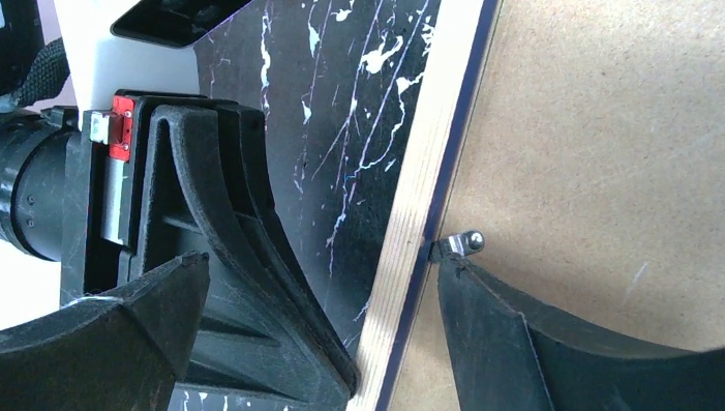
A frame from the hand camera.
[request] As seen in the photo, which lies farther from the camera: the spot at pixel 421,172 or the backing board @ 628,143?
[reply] Comparing the spot at pixel 421,172 with the backing board @ 628,143, the object at greater depth is the spot at pixel 421,172.
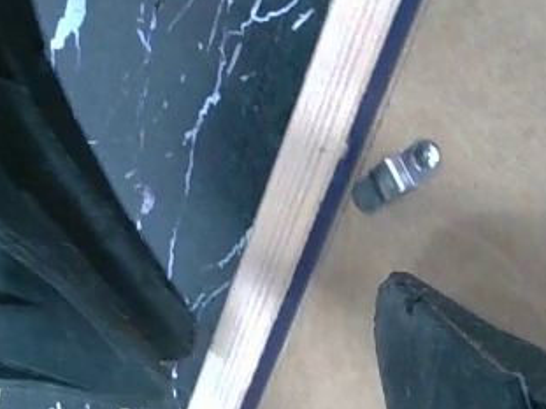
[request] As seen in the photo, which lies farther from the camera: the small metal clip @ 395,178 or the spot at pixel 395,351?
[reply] Comparing the small metal clip @ 395,178 with the spot at pixel 395,351, the object at greater depth is the small metal clip @ 395,178.
